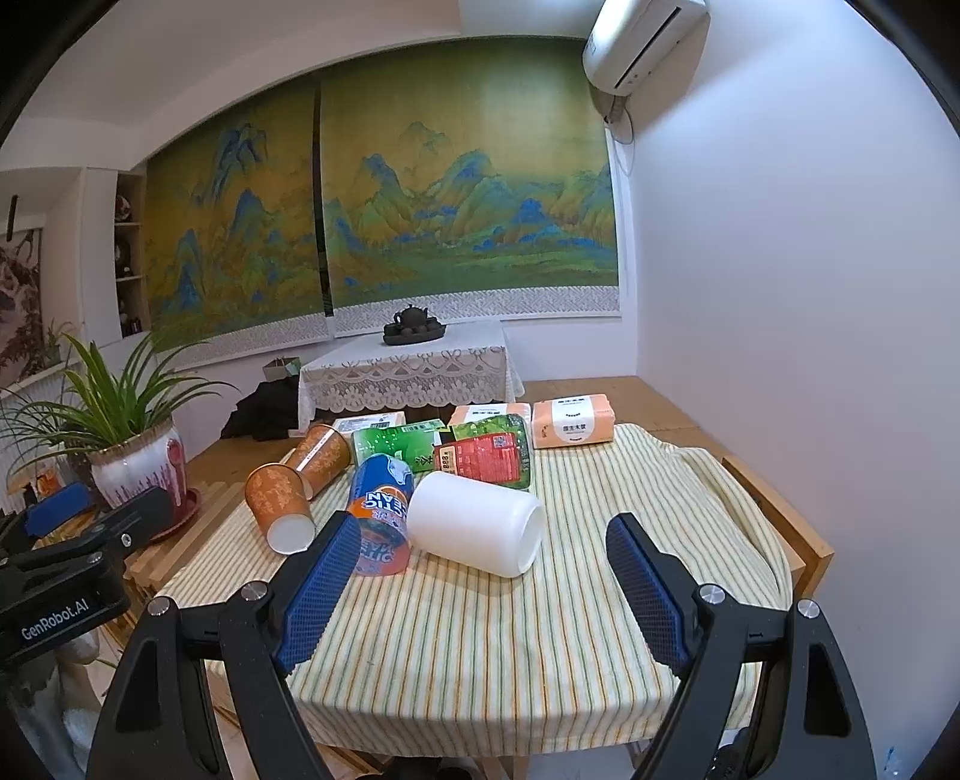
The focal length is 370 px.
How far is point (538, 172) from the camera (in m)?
1.523
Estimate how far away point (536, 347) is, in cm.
185.5
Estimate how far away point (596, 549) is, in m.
0.311
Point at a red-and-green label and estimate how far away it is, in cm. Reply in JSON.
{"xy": [486, 459], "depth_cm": 37.2}
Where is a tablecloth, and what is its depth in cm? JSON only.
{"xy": [540, 630], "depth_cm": 23.5}
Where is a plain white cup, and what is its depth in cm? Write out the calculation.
Pixel: (477, 521)
Opposite edges: (463, 565), (487, 483)
Size in the image = √((487 − 463)² + (565 − 483)²) = 85 px
Real size ≈ 6.9 cm
Distance from the camera = focal length × real size / size in the image = 370 × 6.9 / 85 = 30.0 cm
